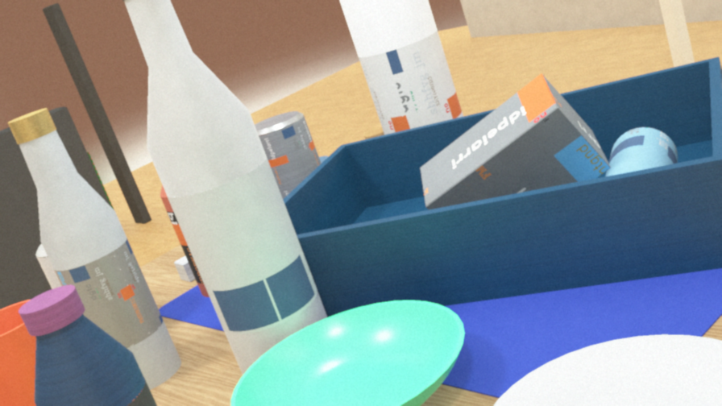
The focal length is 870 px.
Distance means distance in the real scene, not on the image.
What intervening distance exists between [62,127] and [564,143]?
1475 mm

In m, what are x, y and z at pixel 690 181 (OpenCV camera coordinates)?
(0.211, -0.014, 0.555)

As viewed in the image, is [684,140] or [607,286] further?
[684,140]

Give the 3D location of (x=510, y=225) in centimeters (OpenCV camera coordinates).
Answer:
(10.5, 1.6, 61.0)

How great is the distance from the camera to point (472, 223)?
2.031 feet

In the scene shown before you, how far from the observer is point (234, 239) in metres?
0.600

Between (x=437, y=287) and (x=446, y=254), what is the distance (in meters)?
0.030

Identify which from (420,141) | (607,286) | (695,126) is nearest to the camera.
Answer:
(607,286)

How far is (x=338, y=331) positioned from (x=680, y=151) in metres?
0.373

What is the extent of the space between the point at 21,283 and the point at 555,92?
1461 millimetres

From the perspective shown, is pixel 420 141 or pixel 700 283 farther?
pixel 420 141

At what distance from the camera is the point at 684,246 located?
573 mm

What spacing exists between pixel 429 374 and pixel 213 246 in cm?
17.3

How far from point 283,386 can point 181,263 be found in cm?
34.8

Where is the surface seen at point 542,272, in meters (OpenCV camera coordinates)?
(0.129, 0.049, 0.616)

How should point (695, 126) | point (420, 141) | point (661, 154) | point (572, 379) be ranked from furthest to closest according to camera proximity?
point (420, 141) > point (695, 126) > point (661, 154) > point (572, 379)

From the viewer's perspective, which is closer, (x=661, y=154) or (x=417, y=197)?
(x=661, y=154)

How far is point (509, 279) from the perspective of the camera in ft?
2.056

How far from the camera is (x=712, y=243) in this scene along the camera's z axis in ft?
1.857

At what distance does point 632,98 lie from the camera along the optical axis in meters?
0.796

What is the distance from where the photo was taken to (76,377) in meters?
0.438

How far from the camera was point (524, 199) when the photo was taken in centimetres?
59.8

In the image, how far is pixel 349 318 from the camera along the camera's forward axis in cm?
62.3
